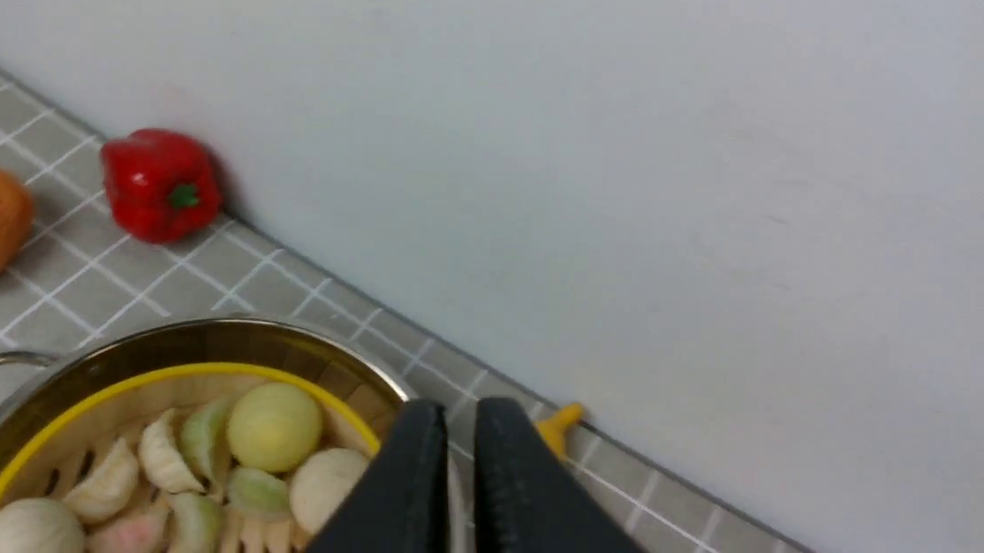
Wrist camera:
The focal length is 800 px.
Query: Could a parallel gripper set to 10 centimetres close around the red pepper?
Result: yes
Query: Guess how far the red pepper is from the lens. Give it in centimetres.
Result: 56.0
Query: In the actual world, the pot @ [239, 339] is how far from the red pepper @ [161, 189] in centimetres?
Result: 13.5
